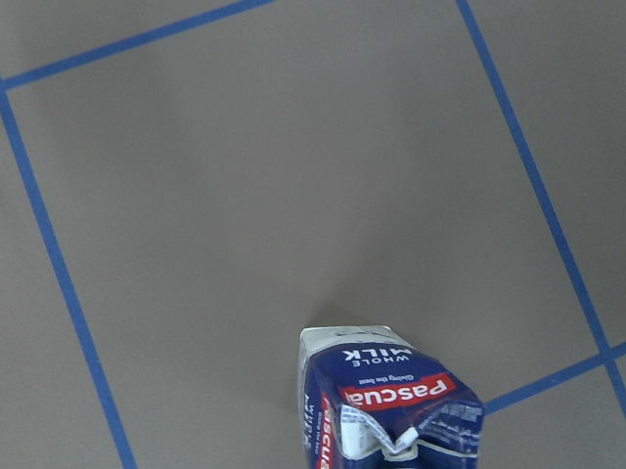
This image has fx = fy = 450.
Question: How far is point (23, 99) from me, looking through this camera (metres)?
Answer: 0.379 metres

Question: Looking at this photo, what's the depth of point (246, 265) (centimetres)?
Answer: 38.1 centimetres

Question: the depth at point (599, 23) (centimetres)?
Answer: 41.4 centimetres

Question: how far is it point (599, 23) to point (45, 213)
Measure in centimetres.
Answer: 51.5 centimetres

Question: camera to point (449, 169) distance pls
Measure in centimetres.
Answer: 39.6 centimetres

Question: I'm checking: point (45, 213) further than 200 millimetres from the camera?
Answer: Yes

